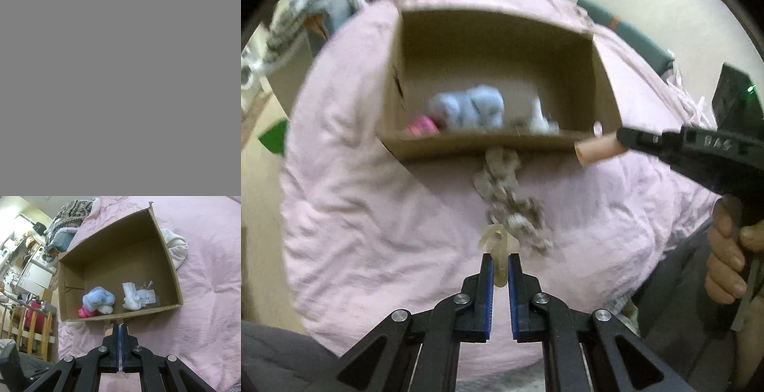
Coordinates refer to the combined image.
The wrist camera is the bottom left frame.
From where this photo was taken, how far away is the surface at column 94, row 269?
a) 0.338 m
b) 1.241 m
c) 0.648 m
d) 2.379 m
a

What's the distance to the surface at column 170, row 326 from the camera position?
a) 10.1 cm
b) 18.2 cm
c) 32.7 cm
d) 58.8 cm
b

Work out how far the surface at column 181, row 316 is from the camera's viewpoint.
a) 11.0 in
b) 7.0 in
b

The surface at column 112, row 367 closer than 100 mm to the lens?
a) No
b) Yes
b

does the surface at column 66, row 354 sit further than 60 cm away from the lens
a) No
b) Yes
a

